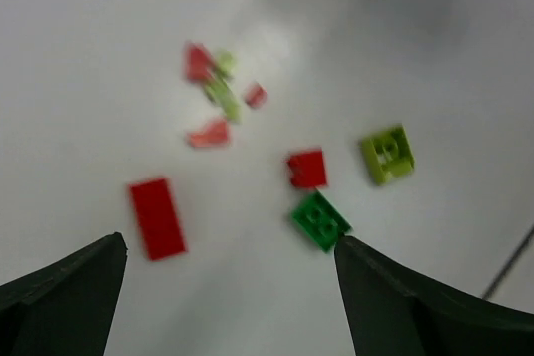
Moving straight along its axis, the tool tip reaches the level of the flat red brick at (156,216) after 10.3 centimetres.
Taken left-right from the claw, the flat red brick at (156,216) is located 6.3 centimetres to the left.
